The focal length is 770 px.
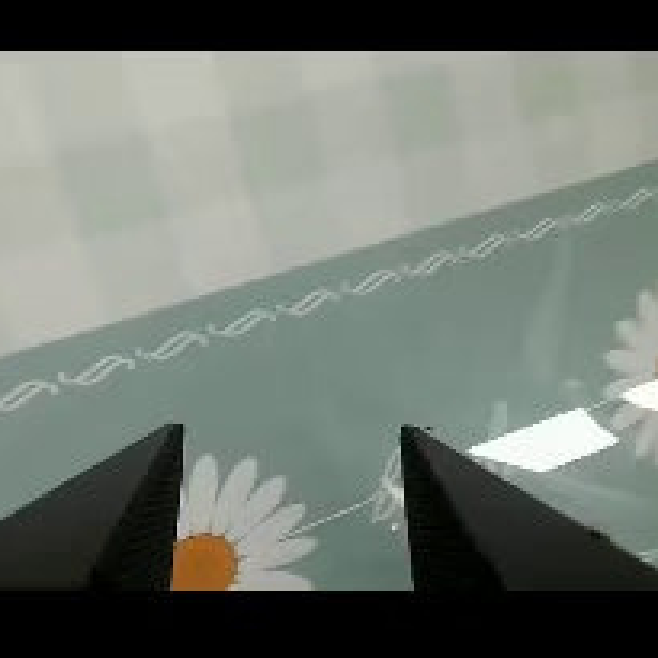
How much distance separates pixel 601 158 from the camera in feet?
1.411

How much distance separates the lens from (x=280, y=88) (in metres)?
0.348

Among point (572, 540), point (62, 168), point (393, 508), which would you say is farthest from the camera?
point (393, 508)

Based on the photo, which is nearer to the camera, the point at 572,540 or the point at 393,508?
the point at 572,540

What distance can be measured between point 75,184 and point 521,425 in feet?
0.871

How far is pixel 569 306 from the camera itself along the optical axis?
1.418 ft

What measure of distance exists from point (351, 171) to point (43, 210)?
141 mm

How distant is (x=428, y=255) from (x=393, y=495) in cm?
12.6

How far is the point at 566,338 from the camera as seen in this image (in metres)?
0.434

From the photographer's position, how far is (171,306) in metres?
0.340

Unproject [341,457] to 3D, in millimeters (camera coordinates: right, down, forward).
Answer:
(6, 64, 387)

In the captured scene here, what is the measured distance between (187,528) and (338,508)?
3.07 inches

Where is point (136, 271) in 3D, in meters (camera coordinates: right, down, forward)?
(-0.083, -0.025, 0.331)

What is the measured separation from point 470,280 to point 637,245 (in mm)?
115

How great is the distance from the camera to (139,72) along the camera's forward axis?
321mm

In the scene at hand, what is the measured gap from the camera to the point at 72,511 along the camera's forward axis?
3.28 inches

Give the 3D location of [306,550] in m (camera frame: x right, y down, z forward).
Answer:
(-0.011, 0.112, 0.388)

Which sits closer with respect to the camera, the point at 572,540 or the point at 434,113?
the point at 572,540

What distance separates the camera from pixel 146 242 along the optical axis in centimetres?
33.1

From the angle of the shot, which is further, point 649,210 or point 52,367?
point 649,210

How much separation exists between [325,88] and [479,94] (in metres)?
0.085

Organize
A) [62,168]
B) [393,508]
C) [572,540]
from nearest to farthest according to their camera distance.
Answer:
[572,540] < [62,168] < [393,508]

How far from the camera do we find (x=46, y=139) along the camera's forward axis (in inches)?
12.14
